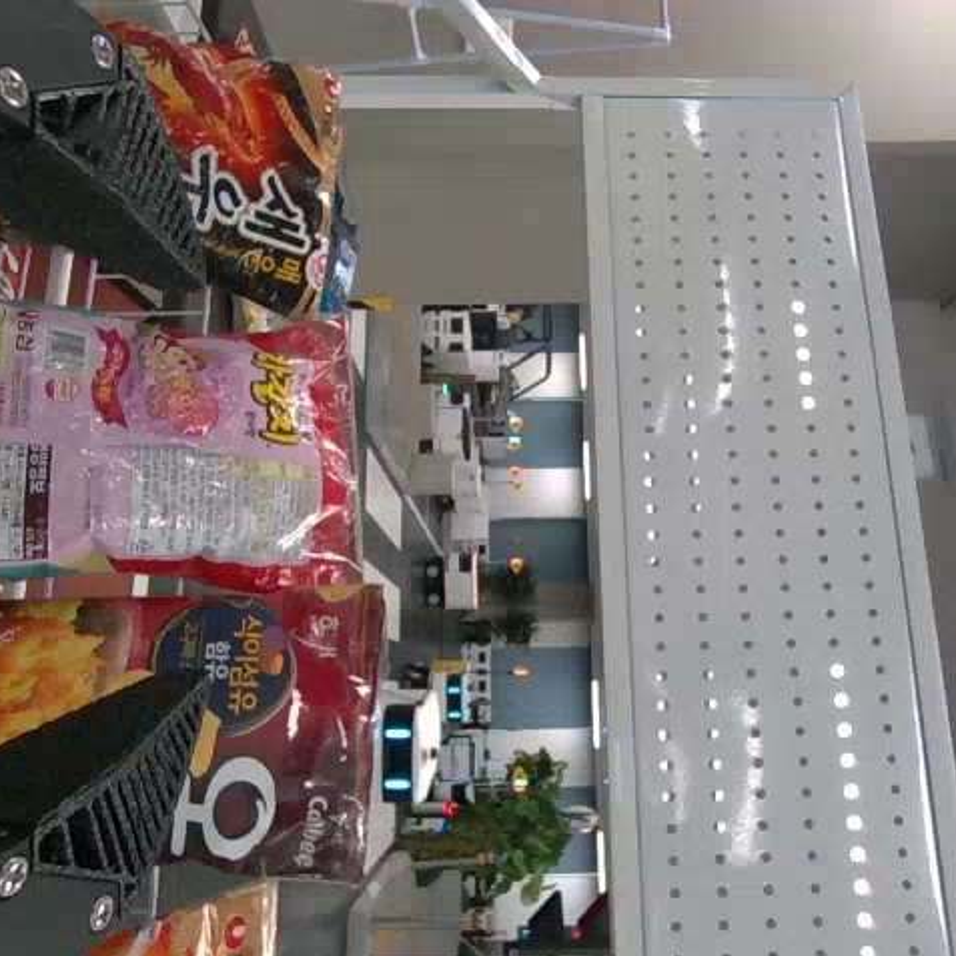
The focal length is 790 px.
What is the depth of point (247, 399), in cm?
43.5
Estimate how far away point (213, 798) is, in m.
0.383
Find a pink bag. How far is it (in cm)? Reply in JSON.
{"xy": [147, 439], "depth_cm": 39.7}
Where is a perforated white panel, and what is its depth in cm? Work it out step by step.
Pixel: (748, 522)
Endpoints: (596, 537), (920, 520)
Size in pixels = √((920 - 596)² + (537 - 520)²) = 324 px
Physical size ≈ 19.2 cm
Depth = focal length × physical size / size in pixels = 790 × 19.2 / 324 = 46.8 cm
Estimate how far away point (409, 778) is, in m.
4.066
